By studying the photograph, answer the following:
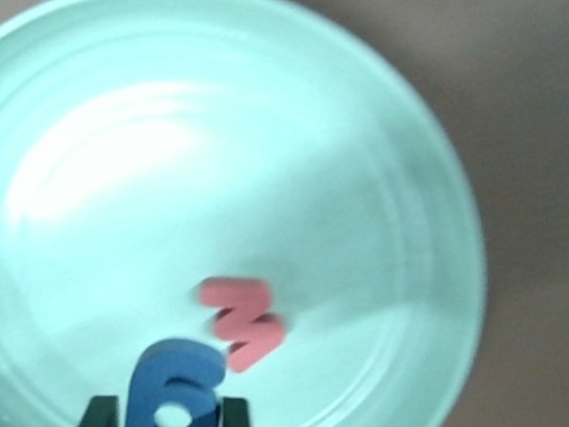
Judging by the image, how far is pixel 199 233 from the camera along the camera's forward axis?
0.688 ft

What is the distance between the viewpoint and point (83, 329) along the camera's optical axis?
0.721 ft

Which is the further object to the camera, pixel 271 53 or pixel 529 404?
pixel 529 404

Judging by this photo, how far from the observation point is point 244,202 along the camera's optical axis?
20.6cm

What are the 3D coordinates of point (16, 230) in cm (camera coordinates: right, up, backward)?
(-9.6, -0.6, -20.8)

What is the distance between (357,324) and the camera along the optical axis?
21.7 centimetres

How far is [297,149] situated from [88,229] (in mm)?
78

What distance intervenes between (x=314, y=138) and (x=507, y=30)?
6.7cm

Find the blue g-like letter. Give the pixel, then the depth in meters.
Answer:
(171, 402), 0.151 meters

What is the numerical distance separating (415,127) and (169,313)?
106mm

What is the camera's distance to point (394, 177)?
0.643ft

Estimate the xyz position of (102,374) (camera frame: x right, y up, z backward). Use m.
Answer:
(-0.070, -0.062, -0.226)

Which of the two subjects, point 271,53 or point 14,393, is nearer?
point 271,53

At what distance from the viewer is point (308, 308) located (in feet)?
0.711

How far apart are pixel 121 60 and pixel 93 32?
0.039ft

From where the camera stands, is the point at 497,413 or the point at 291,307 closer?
the point at 291,307

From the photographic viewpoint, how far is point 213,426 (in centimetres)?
15.2

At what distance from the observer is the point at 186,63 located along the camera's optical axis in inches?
7.38
